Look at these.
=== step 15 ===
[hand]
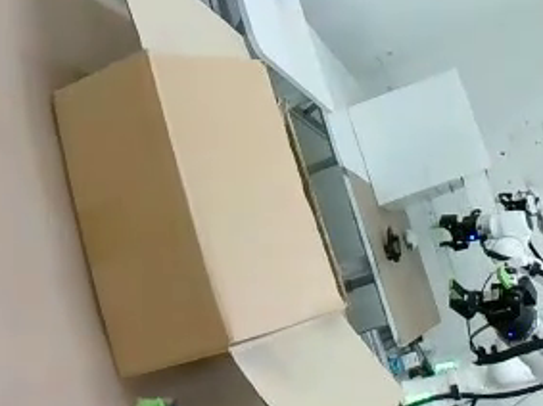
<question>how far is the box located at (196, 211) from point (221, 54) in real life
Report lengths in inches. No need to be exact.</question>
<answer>10 inches</answer>
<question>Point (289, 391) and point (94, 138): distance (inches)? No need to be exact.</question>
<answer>10 inches</answer>
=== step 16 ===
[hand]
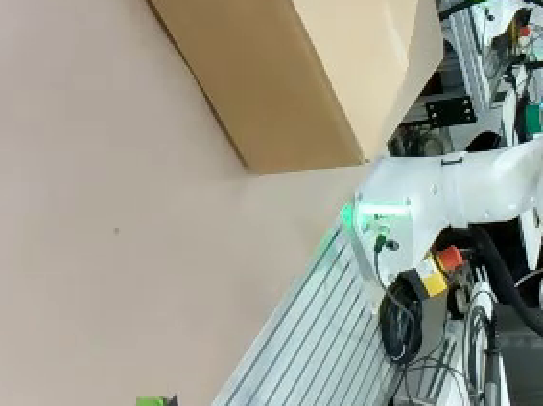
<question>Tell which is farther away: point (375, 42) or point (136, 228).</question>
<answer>Point (375, 42)</answer>
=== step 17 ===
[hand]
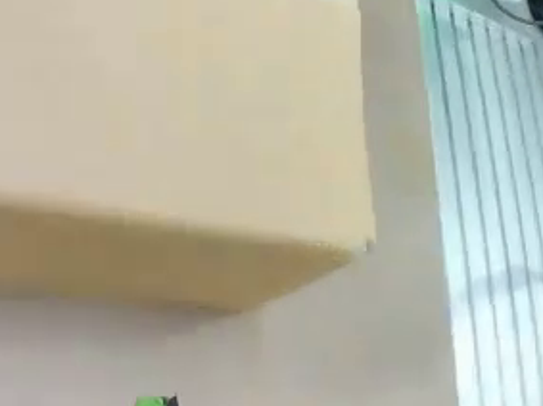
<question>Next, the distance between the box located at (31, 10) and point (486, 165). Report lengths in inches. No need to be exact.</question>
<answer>23 inches</answer>
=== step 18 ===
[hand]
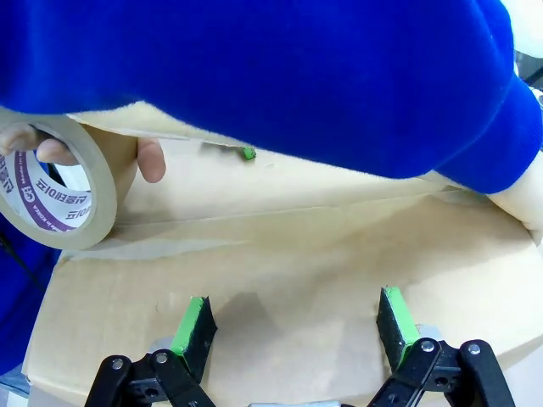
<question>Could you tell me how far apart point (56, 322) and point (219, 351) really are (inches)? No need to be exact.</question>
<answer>4 inches</answer>
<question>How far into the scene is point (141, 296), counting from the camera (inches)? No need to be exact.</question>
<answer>7 inches</answer>
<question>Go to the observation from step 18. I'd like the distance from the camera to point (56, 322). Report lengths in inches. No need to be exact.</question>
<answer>6 inches</answer>
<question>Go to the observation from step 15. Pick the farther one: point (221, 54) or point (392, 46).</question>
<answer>Point (392, 46)</answer>
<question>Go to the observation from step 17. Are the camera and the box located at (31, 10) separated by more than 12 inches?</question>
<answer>No</answer>
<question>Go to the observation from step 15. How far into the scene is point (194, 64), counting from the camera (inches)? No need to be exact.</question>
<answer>25 inches</answer>
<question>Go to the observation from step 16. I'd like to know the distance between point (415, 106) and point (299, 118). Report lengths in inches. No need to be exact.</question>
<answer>67 inches</answer>
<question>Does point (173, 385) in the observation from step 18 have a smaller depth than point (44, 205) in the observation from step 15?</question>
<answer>Yes</answer>
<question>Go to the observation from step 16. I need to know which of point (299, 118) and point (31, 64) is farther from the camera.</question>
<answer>Point (299, 118)</answer>
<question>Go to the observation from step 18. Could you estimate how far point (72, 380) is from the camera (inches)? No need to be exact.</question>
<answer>5 inches</answer>
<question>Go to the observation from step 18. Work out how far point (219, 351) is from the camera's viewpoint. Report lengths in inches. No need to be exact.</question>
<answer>6 inches</answer>
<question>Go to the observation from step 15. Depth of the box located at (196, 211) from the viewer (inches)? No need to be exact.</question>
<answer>21 inches</answer>
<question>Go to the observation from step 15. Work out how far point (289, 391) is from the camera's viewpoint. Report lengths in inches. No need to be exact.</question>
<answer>22 inches</answer>
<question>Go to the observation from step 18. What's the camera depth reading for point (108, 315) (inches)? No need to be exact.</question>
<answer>6 inches</answer>
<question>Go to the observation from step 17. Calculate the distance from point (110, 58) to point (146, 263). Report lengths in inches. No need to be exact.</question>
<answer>3 inches</answer>
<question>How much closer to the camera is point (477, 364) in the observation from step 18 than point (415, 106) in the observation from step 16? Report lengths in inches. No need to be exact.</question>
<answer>81 inches</answer>
